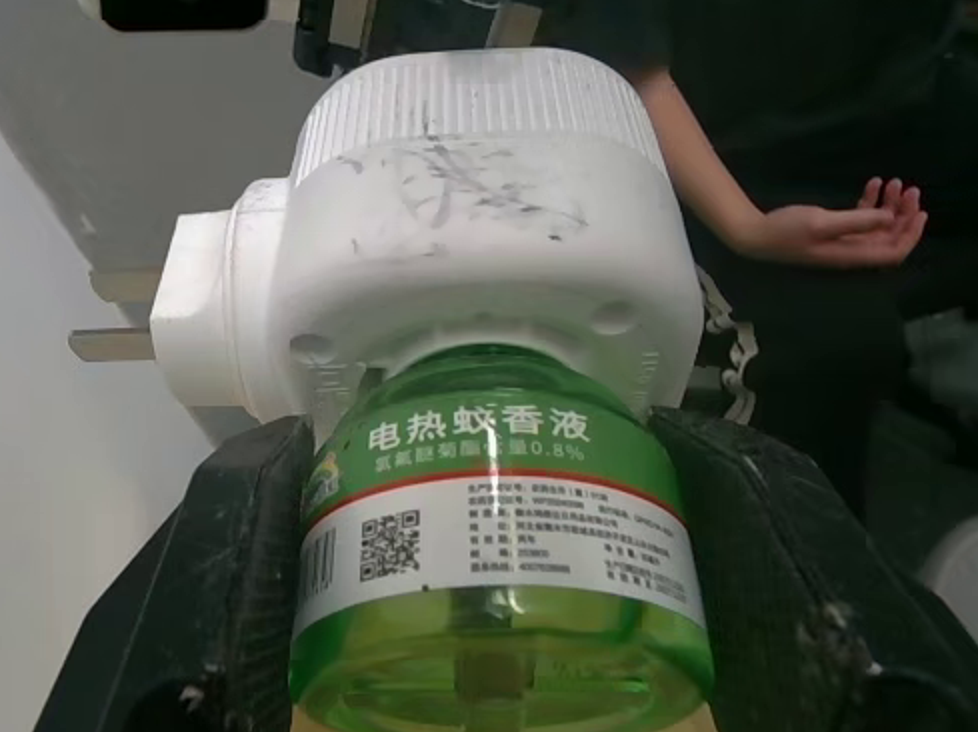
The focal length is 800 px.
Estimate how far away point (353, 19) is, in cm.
15.7
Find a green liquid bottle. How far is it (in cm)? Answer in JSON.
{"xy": [501, 601], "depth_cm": 6.2}
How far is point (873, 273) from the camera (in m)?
0.867
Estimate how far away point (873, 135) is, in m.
0.879
